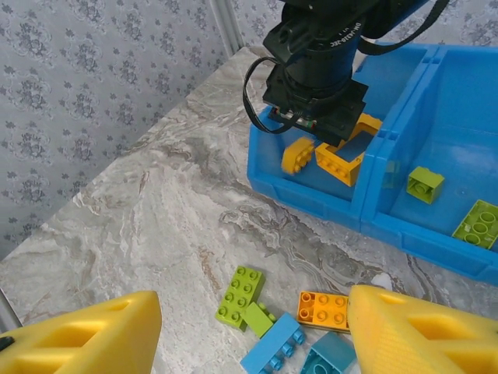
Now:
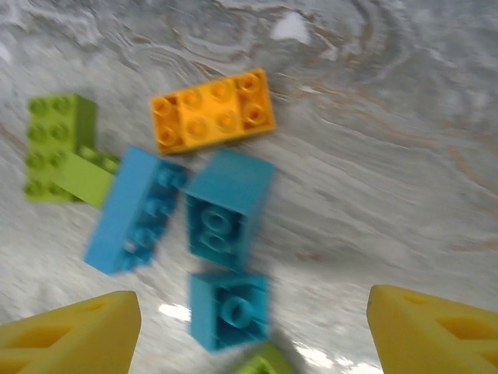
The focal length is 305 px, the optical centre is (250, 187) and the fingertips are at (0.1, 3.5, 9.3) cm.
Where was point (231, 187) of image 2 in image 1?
[334, 354]
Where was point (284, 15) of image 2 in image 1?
[380, 273]
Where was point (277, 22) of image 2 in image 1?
[375, 275]
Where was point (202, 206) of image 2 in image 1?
[315, 358]
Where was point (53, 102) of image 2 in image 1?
[250, 272]
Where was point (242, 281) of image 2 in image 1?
out of view
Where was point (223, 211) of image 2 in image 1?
[326, 366]
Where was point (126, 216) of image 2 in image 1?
[272, 350]
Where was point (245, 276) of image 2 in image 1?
out of view
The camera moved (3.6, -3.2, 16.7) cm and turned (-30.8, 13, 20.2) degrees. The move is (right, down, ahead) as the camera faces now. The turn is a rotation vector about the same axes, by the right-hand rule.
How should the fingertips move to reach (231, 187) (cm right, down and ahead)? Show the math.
In image 1: (334, 354)
Lens distortion: small
Corrected for the turn = (334, 354) rotated by (30.8, -13, -20.2) degrees = (276, 154)
Disparity in x = 276 − 231 = 45 px
Pixels from centre = 276 − 250 = 26 px
Depth = (focal length × move right − pixels from centre × move ahead) / disparity = (305 × 3.6 − 26 × 16.7) / 45 = (1098 − 434.2) / 45 = 663.8 / 45 = 14.8 cm
Right of the camera = (x − centre x) × depth / focal length = (231 − 250) × 14.8 / 305 = -0.9 cm
Down from the camera = (y − centre y) × depth / focal length = (187 − 187) × 14.8 / 305 = 0.0 cm
From the fingertips = (right, down, depth) − fingertips = (-0.9, 0.0, 14.8) − (0.1, 3.5, 9.3) = (-1.0, -3.5, 5.5) cm
Is that point where the fingertips would close? no
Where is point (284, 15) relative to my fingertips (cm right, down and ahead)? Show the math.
In image 1: (380, 273)
Lens distortion: small
Corrected for the turn = (380, 273) rotated by (30.8, -13, -20.2) degrees = (298, 71)
Disparity in y = 71 − 15 = 56 px
Pixels from centre = 71 − 187 = -116 px
Depth = (focal length × move down − pixels from centre × move ahead) / disparity = (305 × (-3.2) − (-116) × 16.7) / 56 = (-976 − (-1937.2)) / 56 = 961.2 / 56 = 17.2 cm
Right of the camera = (x − centre x) × depth / focal length = (284 − 250) × 17.2 / 305 = 1.9 cm
Down from the camera = (y − centre y) × depth / focal length = (15 − 187) × 17.2 / 305 = -9.7 cm
From the fingertips = (right, down, depth) − fingertips = (1.9, -9.7, 17.2) − (0.1, 3.5, 9.3) = (1.8, -13.2, 7.9) cm
Is that point where the fingertips would close? no
